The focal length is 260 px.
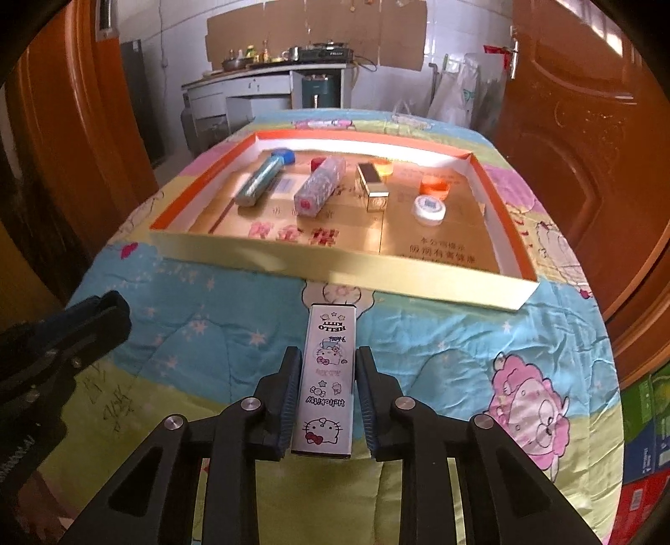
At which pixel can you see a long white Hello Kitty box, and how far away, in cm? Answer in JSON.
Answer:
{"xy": [327, 386], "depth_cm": 10.9}

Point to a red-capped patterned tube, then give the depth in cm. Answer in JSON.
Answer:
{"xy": [320, 191], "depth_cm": 21.0}

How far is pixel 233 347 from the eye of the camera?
145mm

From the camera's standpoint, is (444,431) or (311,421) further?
(311,421)

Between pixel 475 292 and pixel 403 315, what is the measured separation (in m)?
0.051

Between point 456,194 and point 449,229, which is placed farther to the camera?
point 456,194

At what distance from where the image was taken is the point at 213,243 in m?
0.166

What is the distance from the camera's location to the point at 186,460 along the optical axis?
0.055 meters

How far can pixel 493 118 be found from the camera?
1.040 metres

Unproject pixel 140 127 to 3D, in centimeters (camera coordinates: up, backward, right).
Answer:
(155.6, -163.4, -185.6)

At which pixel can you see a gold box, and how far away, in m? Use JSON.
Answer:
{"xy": [372, 187], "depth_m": 0.211}

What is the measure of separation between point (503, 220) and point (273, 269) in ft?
0.658

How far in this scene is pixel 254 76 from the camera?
1.199m

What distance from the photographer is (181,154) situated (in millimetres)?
2098

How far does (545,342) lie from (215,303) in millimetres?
240

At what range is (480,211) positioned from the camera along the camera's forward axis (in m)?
0.225

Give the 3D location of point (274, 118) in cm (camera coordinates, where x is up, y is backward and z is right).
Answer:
(38.2, -48.6, -12.6)

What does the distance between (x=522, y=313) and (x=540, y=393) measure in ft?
0.205

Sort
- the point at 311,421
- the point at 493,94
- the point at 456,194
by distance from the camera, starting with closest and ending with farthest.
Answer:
the point at 311,421
the point at 456,194
the point at 493,94

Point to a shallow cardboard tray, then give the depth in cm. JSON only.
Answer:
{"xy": [335, 273], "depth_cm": 16.4}

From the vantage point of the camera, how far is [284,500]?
91 mm

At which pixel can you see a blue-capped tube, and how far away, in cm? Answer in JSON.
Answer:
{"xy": [262, 180], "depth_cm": 23.8}

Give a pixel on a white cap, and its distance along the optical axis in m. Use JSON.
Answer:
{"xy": [429, 210], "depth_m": 0.201}
